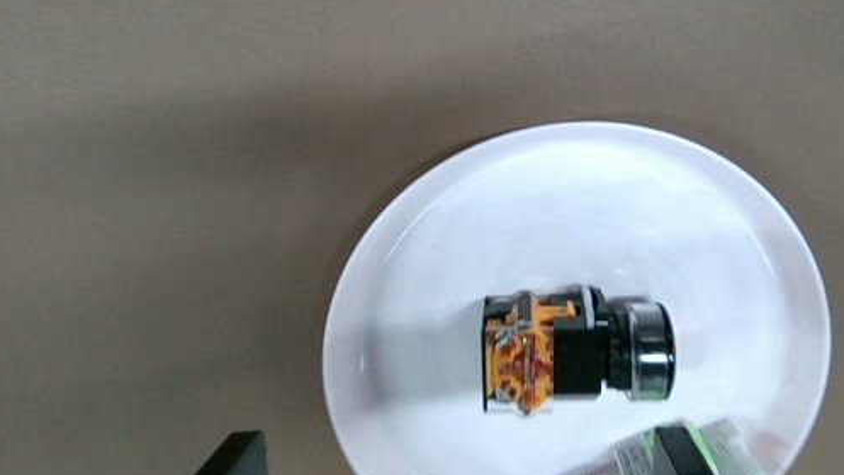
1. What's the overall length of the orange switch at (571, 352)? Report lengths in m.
Roughly 0.067 metres
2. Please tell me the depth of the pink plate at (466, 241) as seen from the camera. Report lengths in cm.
Roughly 24.0 centimetres
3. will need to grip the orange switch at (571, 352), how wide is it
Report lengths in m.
Roughly 0.040 metres
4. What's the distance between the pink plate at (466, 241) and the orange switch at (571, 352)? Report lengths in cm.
Roughly 5.4 centimetres
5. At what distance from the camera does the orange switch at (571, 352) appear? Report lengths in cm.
Roughly 22.3 centimetres
